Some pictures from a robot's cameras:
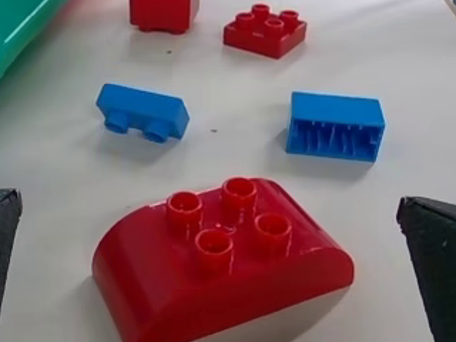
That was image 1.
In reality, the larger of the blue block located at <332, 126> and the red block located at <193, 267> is the red block.
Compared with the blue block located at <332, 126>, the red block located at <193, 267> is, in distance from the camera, closer.
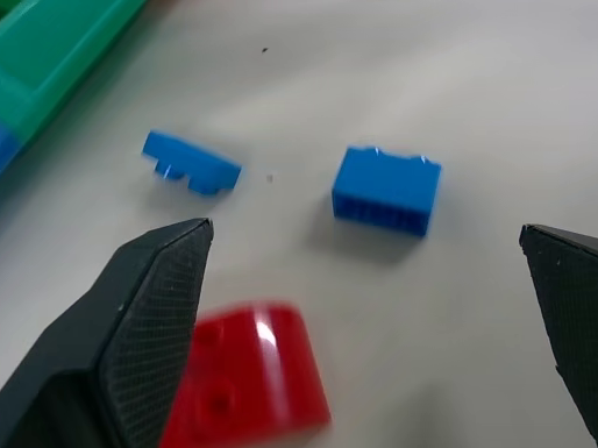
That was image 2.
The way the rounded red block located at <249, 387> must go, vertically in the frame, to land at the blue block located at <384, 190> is up.
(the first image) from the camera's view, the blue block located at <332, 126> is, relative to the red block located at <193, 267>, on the right.
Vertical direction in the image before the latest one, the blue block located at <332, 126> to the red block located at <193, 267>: down.
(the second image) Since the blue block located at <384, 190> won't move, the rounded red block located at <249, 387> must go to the right in the image to meet it.
